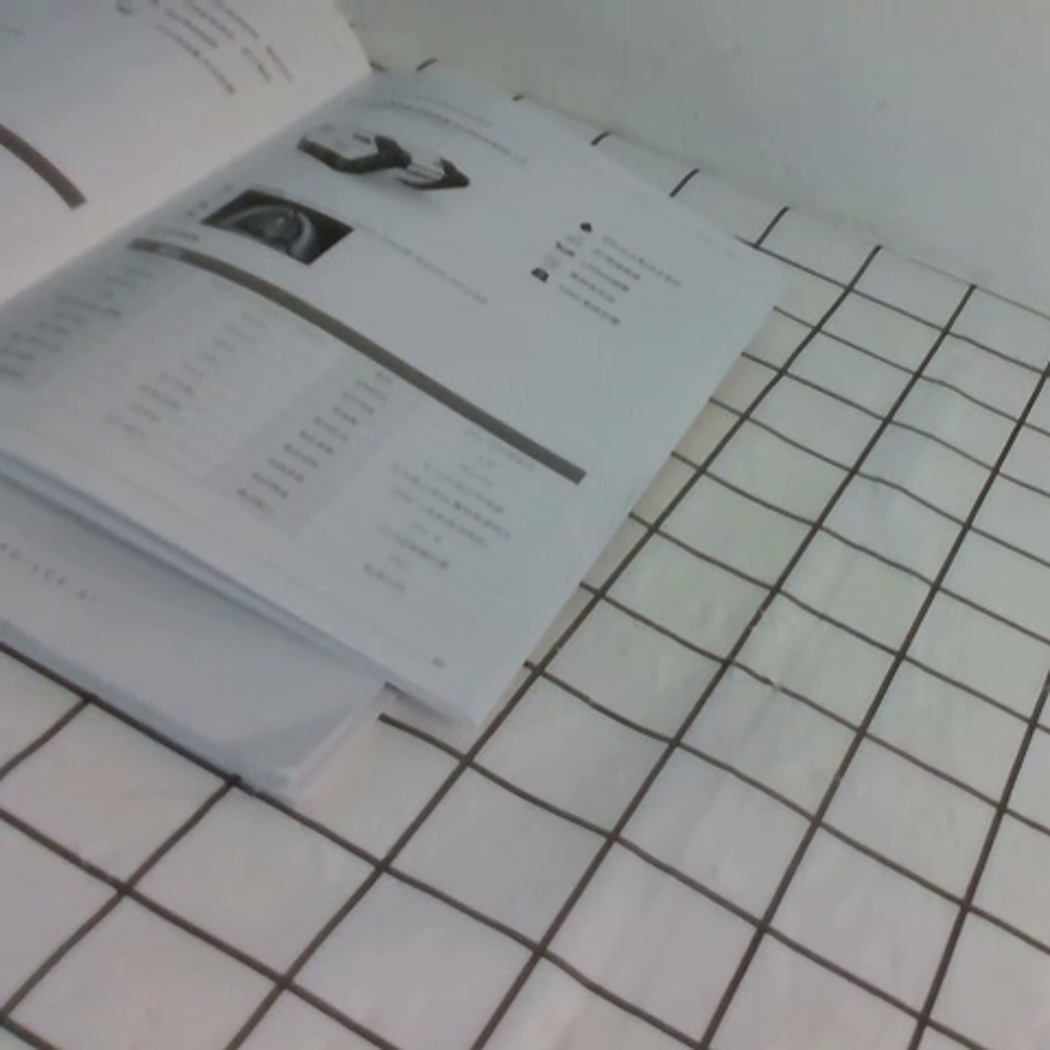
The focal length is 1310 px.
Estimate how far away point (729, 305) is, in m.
0.556
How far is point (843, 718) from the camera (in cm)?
42.7
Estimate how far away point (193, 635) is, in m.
0.379
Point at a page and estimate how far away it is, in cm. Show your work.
Pixel: (381, 381)
Opposite edges: (157, 219), (625, 515)
Size in pixels = sqrt((625 - 157)^2 + (515 - 219)^2) = 554 px
Physical size: about 20.5 cm
Depth = focal length * physical size / size in pixels = 1310 * 20.5 / 554 = 48.5 cm
